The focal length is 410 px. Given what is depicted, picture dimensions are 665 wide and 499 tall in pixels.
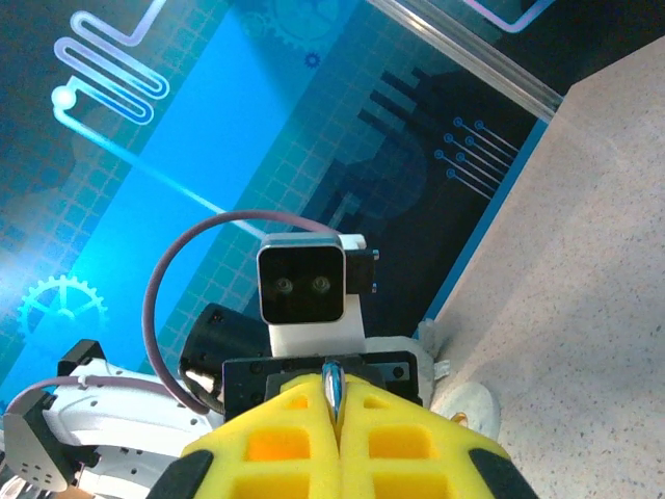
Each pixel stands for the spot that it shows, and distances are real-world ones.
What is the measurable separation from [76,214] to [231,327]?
589 millimetres

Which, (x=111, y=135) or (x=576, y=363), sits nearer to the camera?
(x=576, y=363)

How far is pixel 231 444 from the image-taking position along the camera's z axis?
65 millimetres

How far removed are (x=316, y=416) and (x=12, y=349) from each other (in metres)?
0.86

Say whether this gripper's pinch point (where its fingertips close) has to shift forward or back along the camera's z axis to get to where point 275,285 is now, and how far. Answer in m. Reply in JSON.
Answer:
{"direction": "forward", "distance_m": 0.104}

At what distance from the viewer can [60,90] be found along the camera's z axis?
70.1 cm

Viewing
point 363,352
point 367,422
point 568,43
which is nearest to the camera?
point 367,422

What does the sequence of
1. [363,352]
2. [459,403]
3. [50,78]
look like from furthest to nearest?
1. [50,78]
2. [459,403]
3. [363,352]

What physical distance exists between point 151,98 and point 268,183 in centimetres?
25.6

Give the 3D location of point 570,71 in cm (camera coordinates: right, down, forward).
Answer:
(41.0, -31.5, 69.6)

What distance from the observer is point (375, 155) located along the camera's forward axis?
2.522ft

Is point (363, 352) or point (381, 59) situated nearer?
point (363, 352)

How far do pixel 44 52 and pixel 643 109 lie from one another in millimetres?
920

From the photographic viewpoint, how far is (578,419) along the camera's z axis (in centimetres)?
34.3

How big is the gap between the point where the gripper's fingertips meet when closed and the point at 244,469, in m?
0.04

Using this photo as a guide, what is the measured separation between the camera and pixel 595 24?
0.59 m

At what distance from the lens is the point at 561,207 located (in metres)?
0.54

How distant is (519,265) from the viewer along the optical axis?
0.56 meters

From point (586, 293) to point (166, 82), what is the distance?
28.65 inches

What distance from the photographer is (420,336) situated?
0.61m

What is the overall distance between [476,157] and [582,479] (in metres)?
0.61

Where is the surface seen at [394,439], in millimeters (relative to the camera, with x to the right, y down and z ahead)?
(11, 33, 71)

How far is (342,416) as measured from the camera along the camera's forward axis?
7.4 cm

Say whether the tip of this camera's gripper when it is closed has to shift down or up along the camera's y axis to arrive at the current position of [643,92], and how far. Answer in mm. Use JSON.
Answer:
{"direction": "up", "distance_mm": 242}

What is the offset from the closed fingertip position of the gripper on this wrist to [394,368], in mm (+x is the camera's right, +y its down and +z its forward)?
(31, 26, 122)

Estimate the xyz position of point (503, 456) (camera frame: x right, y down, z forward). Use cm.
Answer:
(2.6, 3.1, 6.1)

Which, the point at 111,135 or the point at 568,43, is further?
the point at 111,135
